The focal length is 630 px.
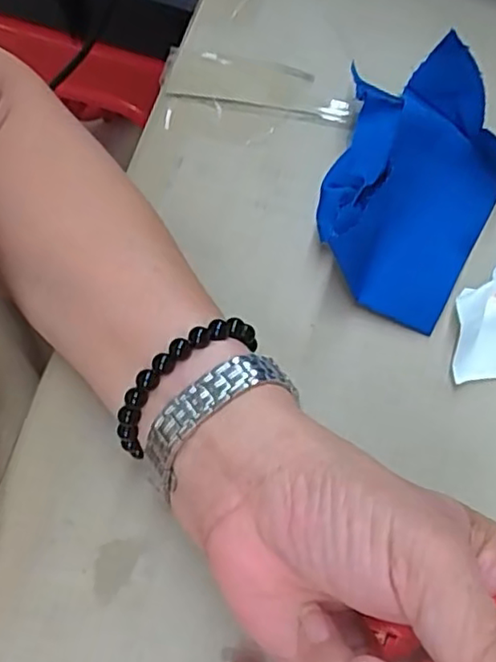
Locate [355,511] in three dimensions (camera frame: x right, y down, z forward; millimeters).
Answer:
(30, 51, 173)

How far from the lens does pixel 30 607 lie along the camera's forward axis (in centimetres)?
24.9

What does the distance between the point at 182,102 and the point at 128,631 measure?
263 millimetres

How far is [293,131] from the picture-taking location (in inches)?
13.09

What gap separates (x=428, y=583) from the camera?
0.523 ft

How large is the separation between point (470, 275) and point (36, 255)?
0.622ft

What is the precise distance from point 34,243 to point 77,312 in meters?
0.04

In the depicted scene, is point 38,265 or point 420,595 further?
point 38,265

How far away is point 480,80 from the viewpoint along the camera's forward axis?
11.79 inches

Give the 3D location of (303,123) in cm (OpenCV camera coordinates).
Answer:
(2.9, -10.5, 33.4)

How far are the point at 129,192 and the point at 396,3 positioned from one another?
19.8 centimetres

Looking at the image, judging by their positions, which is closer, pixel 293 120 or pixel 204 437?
pixel 204 437

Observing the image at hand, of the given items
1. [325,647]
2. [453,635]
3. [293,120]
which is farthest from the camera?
[293,120]

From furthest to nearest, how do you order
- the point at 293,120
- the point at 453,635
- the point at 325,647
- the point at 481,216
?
1. the point at 293,120
2. the point at 481,216
3. the point at 325,647
4. the point at 453,635

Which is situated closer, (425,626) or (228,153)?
(425,626)

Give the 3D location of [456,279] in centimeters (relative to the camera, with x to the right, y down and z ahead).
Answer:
(9.5, -2.2, 28.9)

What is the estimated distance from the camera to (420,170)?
0.29 meters

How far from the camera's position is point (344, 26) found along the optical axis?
0.36 meters

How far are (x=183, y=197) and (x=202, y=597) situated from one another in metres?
0.19

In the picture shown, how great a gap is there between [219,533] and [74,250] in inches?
5.03

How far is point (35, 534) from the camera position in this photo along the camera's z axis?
0.26 metres

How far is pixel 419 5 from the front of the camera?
36.7 centimetres

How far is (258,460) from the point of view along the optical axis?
19.7 cm
